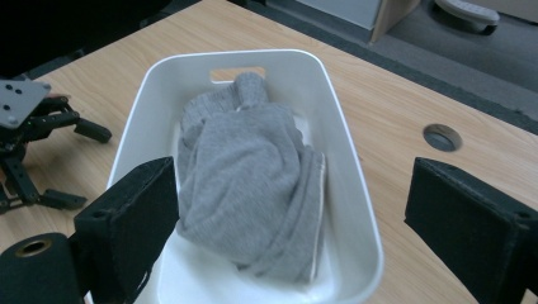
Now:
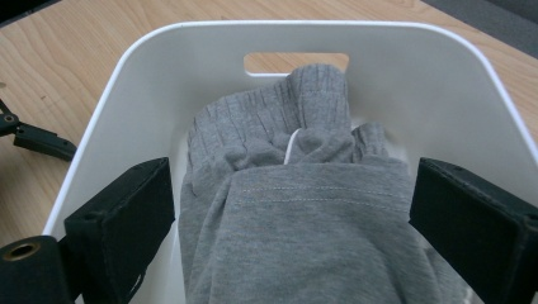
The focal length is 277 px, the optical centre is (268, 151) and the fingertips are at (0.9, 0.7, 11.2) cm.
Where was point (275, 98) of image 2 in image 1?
[228, 93]
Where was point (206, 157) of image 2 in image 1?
[191, 123]
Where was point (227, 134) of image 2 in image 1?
[202, 112]
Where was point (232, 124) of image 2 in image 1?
[205, 107]
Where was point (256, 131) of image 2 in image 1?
[218, 109]
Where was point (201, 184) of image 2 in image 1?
[189, 137]
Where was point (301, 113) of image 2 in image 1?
[240, 96]
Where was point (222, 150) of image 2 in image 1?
[200, 118]
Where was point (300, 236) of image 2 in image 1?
[237, 143]
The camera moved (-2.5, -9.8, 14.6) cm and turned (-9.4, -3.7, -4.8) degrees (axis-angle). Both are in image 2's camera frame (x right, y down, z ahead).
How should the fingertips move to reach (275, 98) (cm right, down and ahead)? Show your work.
In image 1: (228, 93)
Lens distortion: small
Without the rotation = (228, 93) rotated by (9.4, 3.7, 4.8) degrees = (252, 41)
Shift in y = 41 - 98 = -57 px
Pixels from centre = 41 - 151 = -110 px
Depth = (focal length · move down - pixels from centre · move ahead) / shift = (277 · (-9.8) - (-110) · 14.6) / (-57) = (-2714.6 - (-1606)) / (-57) = -1108.6 / (-57) = 19.4 cm
Right of the camera = (x - centre x) · depth / focal length = (275 - 268) · 19.4 / 277 = 0.5 cm
Down from the camera = (y - centre y) · depth / focal length = (98 - 151) · 19.4 / 277 = -3.7 cm
From the fingertips = (right, down, depth) - fingertips = (0.5, -3.7, 19.4) - (0.9, 0.7, 11.2) = (-0.4, -4.4, 8.2) cm
Between the fingers? no
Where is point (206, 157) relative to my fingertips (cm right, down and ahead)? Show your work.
In image 1: (191, 123)
Lens distortion: small
Without the rotation = (191, 123) rotated by (9.4, 3.7, 4.8) degrees = (212, 71)
Shift in y = 71 - 157 = -86 px
Pixels from centre = 71 - 151 = -80 px
Depth = (focal length · move down - pixels from centre · move ahead) / shift = (277 · (-9.8) - (-80) · 14.6) / (-86) = (-2714.6 - (-1168)) / (-86) = -1546.6 / (-86) = 18.0 cm
Right of the camera = (x - centre x) · depth / focal length = (206 - 268) · 18.0 / 277 = -4.0 cm
Down from the camera = (y - centre y) · depth / focal length = (157 - 151) · 18.0 / 277 = 0.4 cm
From the fingertips = (right, down, depth) - fingertips = (-4.0, 0.4, 18.0) - (0.9, 0.7, 11.2) = (-4.9, -0.3, 6.8) cm
Between the fingers? no
